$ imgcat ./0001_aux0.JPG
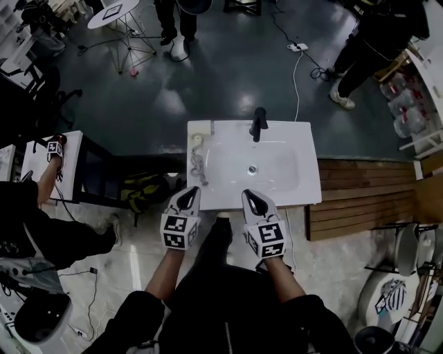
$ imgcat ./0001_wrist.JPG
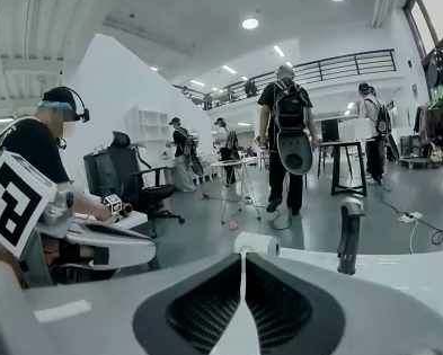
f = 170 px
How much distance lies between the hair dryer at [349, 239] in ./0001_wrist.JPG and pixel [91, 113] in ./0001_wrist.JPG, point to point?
3.63 metres
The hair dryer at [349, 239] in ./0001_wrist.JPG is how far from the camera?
0.27 metres
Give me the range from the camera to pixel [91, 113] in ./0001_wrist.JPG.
2.56 metres
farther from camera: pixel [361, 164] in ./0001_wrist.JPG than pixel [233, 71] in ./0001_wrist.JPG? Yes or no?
no
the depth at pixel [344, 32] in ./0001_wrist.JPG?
3.60 metres
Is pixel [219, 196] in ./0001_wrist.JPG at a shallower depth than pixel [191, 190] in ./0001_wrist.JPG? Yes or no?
yes
